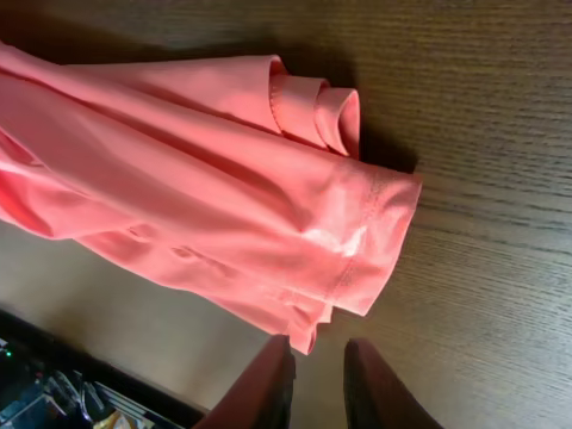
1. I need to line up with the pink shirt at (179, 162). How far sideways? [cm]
Left: 6.3 centimeters
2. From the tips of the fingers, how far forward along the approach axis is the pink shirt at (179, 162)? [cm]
9.6 centimeters
